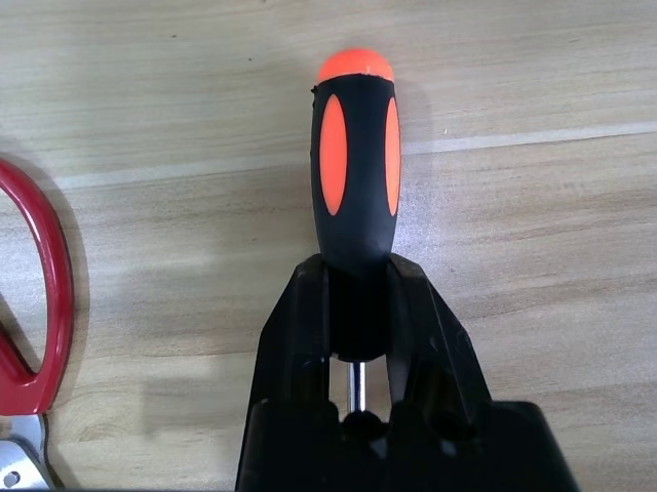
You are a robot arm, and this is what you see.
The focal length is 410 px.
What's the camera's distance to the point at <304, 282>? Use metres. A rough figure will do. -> 0.10
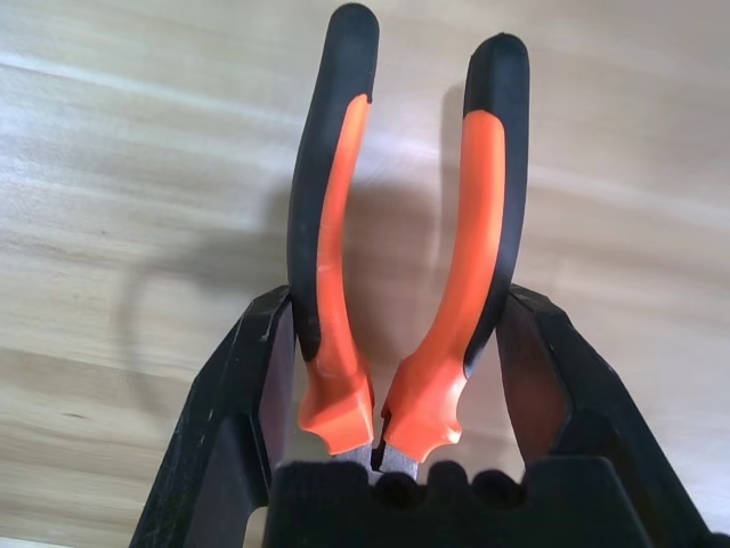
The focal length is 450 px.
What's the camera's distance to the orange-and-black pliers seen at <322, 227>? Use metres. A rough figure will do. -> 0.11
